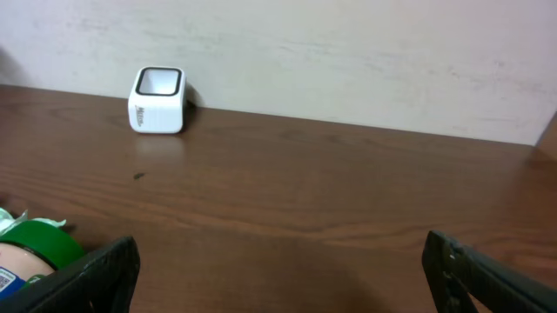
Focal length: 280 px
[request] Left or right: which way must the jaws travel to line up with the green Knorr lid? Tell me briefly.
[reply] From what I can see, left.
[request] Tell me how much farther the gripper must advance to line up with the green Knorr lid. Tell me briefly.
[reply] 0.095 meters.
